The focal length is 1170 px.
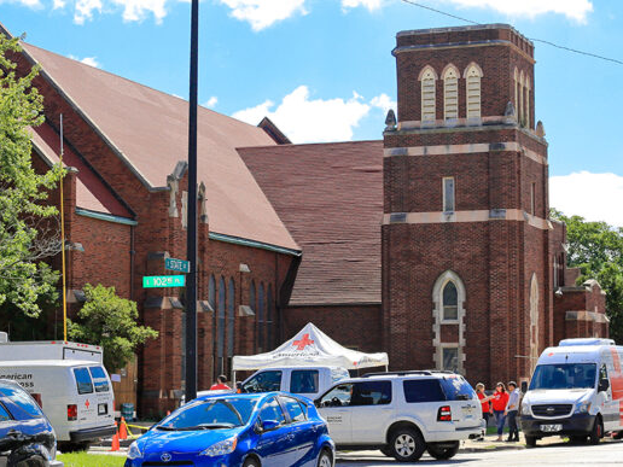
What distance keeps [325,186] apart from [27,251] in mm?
26406

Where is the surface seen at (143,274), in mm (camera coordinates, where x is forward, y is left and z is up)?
(38968, 5649, -1377)

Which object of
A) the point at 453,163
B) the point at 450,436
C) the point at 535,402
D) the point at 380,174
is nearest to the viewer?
the point at 450,436

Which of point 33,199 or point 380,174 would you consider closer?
point 33,199

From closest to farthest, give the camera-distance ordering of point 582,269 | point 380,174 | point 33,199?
point 33,199 < point 380,174 < point 582,269

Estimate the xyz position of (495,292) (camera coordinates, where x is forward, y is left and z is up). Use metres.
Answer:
(43.77, -6.87, -2.21)

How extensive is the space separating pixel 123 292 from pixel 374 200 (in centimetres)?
1769

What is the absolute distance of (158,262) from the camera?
3849cm

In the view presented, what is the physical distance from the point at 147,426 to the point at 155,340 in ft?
14.8

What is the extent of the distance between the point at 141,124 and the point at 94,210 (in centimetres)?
947

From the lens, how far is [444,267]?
44.7 m

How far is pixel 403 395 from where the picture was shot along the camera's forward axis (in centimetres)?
2379

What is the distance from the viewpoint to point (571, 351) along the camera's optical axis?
30254 mm

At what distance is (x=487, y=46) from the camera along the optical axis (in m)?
44.9

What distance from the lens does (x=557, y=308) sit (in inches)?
1954

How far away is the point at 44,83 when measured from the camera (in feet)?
134

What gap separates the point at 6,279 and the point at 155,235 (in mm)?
9190

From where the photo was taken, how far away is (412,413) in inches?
932

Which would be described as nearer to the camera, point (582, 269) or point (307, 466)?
point (307, 466)

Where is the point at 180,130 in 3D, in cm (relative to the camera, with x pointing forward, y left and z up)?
(4876, 549, 430)

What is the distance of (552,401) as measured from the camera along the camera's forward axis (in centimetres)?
2890

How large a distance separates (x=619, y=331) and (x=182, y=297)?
32.5 metres

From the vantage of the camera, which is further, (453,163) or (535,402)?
(453,163)
